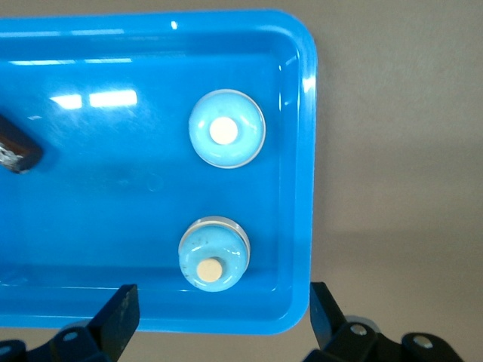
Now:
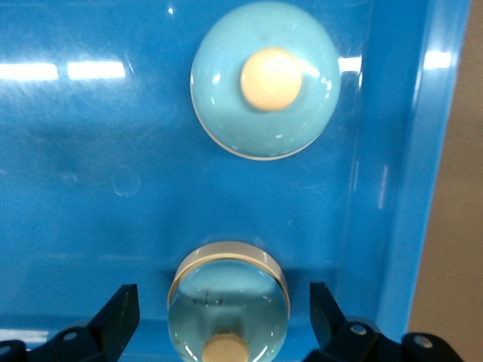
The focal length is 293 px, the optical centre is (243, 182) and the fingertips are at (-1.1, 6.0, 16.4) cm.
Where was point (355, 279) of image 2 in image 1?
[285, 237]
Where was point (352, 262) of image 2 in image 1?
[284, 228]
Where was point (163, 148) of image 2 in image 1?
[175, 163]
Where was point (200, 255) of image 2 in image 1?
[198, 223]
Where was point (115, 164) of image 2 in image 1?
[148, 173]
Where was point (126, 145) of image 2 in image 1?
[155, 162]
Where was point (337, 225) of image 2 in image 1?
[275, 206]
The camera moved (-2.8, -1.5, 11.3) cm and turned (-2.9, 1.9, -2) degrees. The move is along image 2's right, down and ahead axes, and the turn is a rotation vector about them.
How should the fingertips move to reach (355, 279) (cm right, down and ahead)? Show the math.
Same point in image 1: (285, 237)
Lens distortion: small
Corrected for the turn = (285, 237) rotated by (2.9, -1.9, 2) degrees = (273, 223)
Disparity in x = 273 − 355 = -82 px
Pixels from centre = 273 − 243 = 30 px
Depth = (focal length × move right − pixels from centre × move ahead) / disparity = (293 × (-2.8) − 30 × 11.3) / (-82) = (-820.4 − 339) / (-82) = -1159.4 / (-82) = 14.1 cm
Right of the camera = (x − centre x) × depth / focal length = (355 − 243) × 14.1 / 293 = 5.4 cm
Down from the camera = (y − centre y) × depth / focal length = (279 − 182) × 14.1 / 293 = 4.7 cm
From the fingertips = (right, down, depth) − fingertips = (5.4, 4.7, 14.1) − (-1.1, 6.0, 16.4) = (6.5, -1.3, -2.3) cm
Is that point where the fingertips would close? no
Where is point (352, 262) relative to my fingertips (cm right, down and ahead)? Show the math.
Same point in image 1: (284, 228)
Lens distortion: small
Corrected for the turn = (284, 228) rotated by (2.9, -1.9, 2) degrees = (273, 214)
Disparity in x = 273 − 352 = -79 px
Pixels from centre = 273 − 243 = 30 px
Depth = (focal length × move right − pixels from centre × move ahead) / disparity = (293 × (-2.8) − 30 × 11.3) / (-79) = (-820.4 − 339) / (-79) = -1159.4 / (-79) = 14.7 cm
Right of the camera = (x − centre x) × depth / focal length = (352 − 243) × 14.7 / 293 = 5.5 cm
Down from the camera = (y − centre y) × depth / focal length = (262 − 182) × 14.7 / 293 = 4.0 cm
From the fingertips = (right, down, depth) − fingertips = (5.5, 4.0, 14.7) − (-1.1, 6.0, 16.4) = (6.6, -2.0, -1.7) cm
Is that point where the fingertips would close? no
